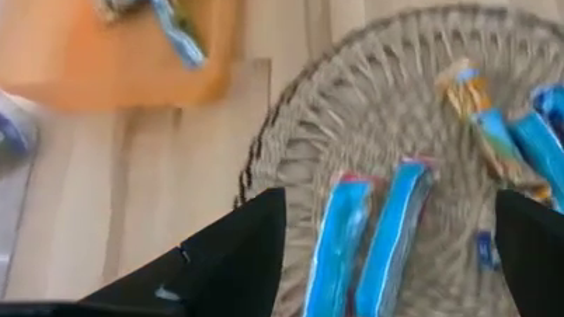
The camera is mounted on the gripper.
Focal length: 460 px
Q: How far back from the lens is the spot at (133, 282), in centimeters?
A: 6.8 cm.
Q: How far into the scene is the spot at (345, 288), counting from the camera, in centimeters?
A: I'd say 31.9 cm.
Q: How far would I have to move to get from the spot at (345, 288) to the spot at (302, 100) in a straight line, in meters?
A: It comes to 0.160 m.
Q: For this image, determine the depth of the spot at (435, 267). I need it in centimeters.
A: About 32.7 cm.
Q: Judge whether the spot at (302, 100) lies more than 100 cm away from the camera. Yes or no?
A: no
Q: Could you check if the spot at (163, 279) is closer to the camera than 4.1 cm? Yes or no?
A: no
